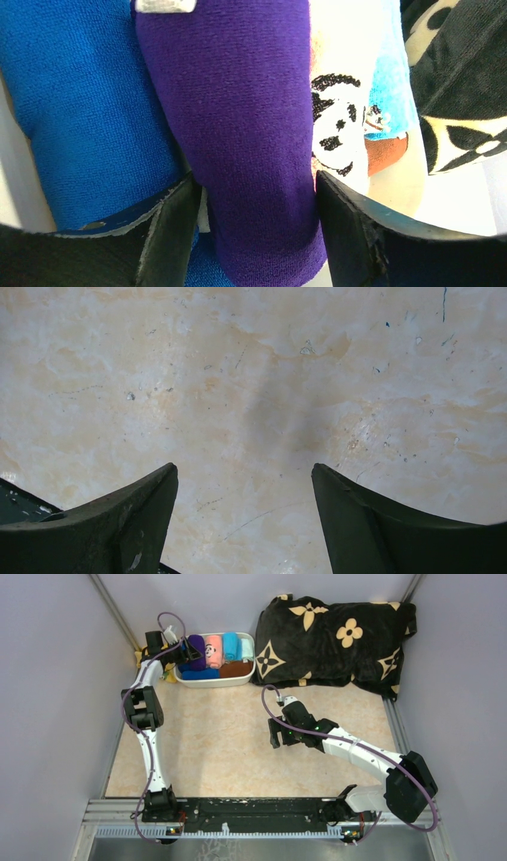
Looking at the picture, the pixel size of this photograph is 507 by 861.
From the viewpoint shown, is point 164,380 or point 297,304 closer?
point 297,304

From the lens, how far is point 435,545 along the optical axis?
0.171ft

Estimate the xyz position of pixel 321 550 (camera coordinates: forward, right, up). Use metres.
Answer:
(0.247, 0.065, -0.114)

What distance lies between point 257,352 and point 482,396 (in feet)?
0.584

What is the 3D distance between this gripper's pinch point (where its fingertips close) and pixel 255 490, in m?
0.105

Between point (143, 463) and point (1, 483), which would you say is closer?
point (143, 463)

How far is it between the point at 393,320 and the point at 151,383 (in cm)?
21.4

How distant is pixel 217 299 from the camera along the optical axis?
21.7 cm

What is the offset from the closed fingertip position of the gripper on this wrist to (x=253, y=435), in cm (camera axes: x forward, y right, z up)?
(8.7, 0.4, 1.7)

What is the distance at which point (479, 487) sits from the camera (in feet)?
0.682

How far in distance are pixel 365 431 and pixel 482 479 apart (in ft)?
0.326

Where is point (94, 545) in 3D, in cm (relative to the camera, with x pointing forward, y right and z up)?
(6.8, -4.2, -3.0)

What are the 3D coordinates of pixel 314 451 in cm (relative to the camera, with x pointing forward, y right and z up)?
(22.8, 5.4, -1.7)

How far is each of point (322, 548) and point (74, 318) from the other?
325 millimetres

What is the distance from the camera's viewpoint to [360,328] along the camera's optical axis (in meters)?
0.201

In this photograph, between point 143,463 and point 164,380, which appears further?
point 143,463

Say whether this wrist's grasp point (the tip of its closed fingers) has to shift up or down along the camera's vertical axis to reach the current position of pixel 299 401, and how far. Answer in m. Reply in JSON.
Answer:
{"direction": "up", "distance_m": 0.047}

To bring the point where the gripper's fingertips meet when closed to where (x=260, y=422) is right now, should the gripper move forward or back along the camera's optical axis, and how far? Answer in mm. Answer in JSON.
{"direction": "forward", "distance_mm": 83}

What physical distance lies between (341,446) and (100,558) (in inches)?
7.64

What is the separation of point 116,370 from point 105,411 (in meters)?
0.044

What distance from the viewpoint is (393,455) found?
216 millimetres

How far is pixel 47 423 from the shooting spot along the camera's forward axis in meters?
0.279

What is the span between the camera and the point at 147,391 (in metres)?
0.248

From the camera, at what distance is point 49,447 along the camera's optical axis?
286 millimetres

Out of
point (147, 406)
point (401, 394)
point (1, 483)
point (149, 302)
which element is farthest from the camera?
point (1, 483)

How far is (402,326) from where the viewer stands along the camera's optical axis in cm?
19.5

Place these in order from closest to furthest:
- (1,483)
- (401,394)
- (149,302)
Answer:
(401,394) < (149,302) < (1,483)
